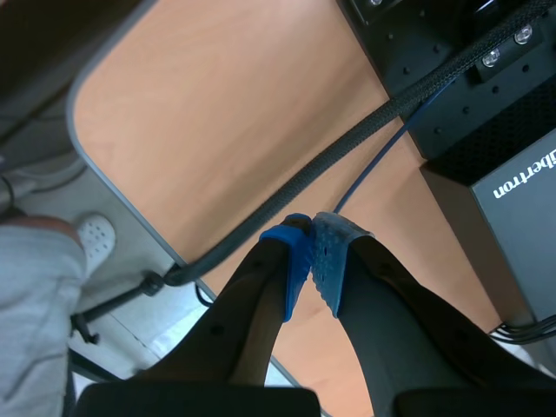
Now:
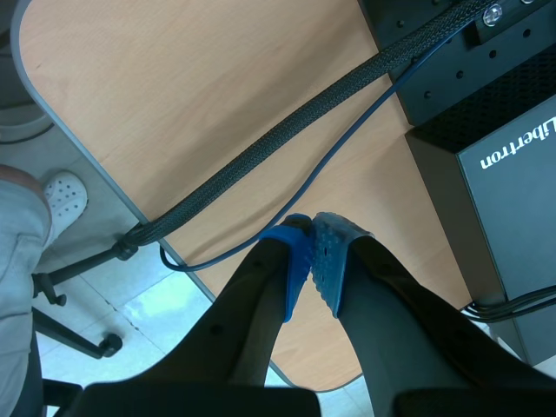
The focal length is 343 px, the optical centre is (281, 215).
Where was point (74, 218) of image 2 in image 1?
[103, 258]
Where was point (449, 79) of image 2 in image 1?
[457, 115]
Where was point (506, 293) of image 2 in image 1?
[533, 314]
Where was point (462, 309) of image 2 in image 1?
[492, 331]
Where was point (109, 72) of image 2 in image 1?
[148, 134]
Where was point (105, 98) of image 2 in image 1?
[145, 156]
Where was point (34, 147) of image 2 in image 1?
[66, 193]
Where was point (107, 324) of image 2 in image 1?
[136, 360]
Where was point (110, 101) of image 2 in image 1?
[150, 158]
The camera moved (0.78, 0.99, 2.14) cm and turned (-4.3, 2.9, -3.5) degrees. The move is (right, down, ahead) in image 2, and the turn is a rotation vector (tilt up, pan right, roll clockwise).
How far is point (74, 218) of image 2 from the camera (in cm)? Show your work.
Same point in image 1: (103, 258)
Lens distortion: small
With the camera's turn undone = (103, 258) rotated by (4.3, -2.9, 3.5) degrees = (80, 221)
Disparity in x = 80 - 74 = 6 px, too small to triangulate
Depth ~ 92.6 cm
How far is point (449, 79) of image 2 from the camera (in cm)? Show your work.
Same point in image 1: (457, 115)
Lens distortion: small
With the camera's turn undone = (457, 115) rotated by (4.3, -2.9, 3.5) degrees = (446, 100)
Disparity in y = 100 - 79 = 21 px
Pixels from centre = 100 - 215 = -115 px
Depth = (focal length * move down - pixels from centre * move ahead) / disparity = (343 * 0.99 - (-115) * 2.14) / 21 = (339.57 - (-246.1)) / 21 = 585.67 / 21 = 27.9 cm
